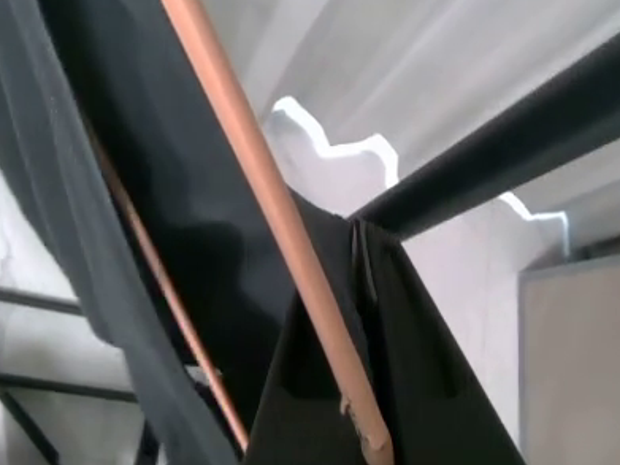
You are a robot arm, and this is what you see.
The spot at pixel (609, 175) has a depth from the camera of 1.28 m.
Measured from the camera, the spot at pixel (357, 92) is 1.14 m away.
From the lens, the spot at pixel (598, 270) is about 1.25 m away.
